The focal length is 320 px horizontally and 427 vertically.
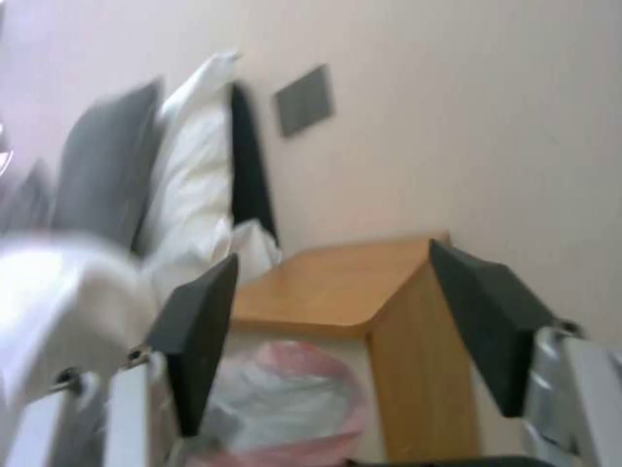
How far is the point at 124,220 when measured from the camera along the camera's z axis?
0.721 m

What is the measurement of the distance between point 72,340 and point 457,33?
2.259ft

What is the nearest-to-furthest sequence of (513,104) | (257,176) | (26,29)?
1. (513,104)
2. (257,176)
3. (26,29)

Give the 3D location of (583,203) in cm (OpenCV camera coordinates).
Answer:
(41.4, -3.7, 47.3)

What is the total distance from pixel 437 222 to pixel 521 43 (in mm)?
266

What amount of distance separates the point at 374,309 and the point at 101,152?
0.689 metres

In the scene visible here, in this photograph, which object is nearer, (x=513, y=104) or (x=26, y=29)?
(x=513, y=104)

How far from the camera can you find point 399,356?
44.0 cm

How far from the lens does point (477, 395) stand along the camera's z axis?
66.2 cm

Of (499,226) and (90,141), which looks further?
(90,141)

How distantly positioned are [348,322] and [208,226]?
1.592 ft

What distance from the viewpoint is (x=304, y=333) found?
44.5 cm

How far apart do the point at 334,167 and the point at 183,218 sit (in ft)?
1.235

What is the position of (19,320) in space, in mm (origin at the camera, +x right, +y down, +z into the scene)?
(-369, 80, 394)

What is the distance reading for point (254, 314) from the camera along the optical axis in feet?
1.734

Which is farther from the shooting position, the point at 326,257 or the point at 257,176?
the point at 257,176

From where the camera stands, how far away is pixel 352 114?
0.707 m

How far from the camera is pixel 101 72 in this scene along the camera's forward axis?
1.173m

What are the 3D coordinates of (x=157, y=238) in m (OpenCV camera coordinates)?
(-0.381, 0.005, 0.778)

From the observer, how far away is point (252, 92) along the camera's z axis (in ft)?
2.919

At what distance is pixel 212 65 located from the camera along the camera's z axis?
79.8 centimetres

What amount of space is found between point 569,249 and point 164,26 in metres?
1.221

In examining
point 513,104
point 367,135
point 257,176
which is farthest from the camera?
point 257,176
